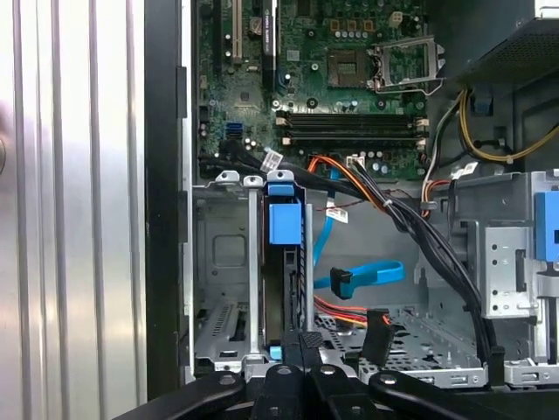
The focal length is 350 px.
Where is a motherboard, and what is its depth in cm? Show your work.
Position in the image: (303, 78)
Edge pixels: (198, 90), (425, 90)
Size in the image = 425 - 198 = 227 px
True size: about 23.6 cm
Distance from the camera = focal length * true size / size in the image = 350 * 23.6 / 227 = 36.4 cm
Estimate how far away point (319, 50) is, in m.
0.370
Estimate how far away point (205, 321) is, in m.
0.323
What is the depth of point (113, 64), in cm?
37.8
